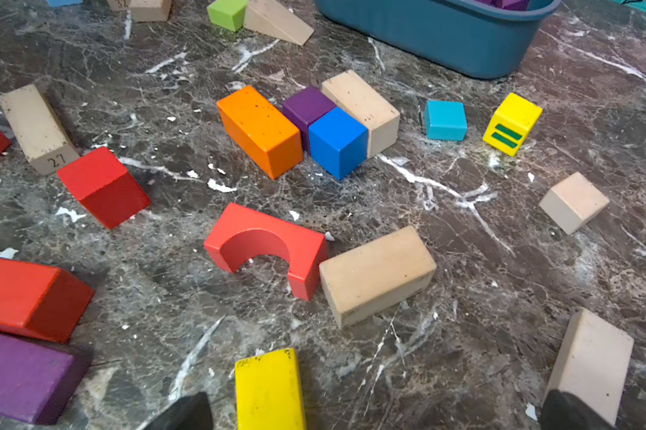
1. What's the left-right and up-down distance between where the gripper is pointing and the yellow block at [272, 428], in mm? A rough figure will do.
left: 46 millimetres, down: 62 millimetres
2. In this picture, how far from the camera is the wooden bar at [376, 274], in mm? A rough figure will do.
183 millimetres
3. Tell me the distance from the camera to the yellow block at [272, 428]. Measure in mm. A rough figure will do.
157 millimetres
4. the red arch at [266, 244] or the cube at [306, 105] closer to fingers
the red arch
